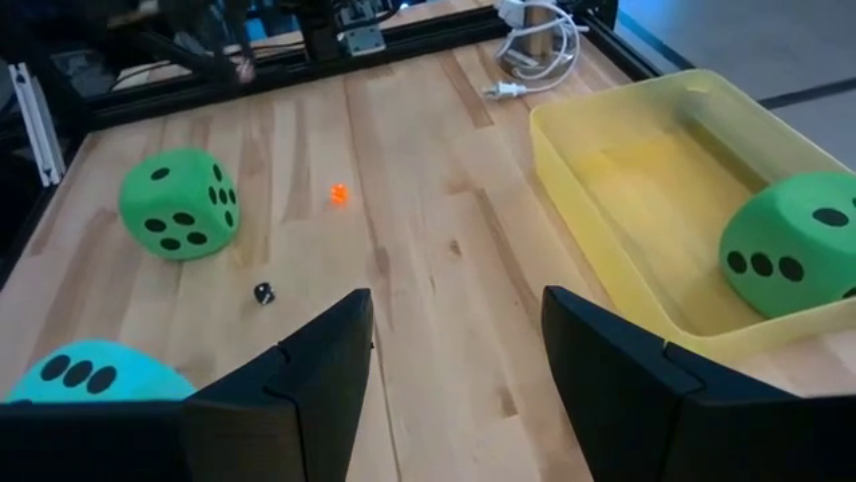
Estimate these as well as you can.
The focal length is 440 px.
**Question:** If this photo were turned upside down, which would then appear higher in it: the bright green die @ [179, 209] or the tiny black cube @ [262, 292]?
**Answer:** the tiny black cube

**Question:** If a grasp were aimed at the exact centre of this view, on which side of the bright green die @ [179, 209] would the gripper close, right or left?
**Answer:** right

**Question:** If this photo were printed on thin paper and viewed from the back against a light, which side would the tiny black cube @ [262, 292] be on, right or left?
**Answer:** right

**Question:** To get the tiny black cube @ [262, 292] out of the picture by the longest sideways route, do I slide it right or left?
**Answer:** right

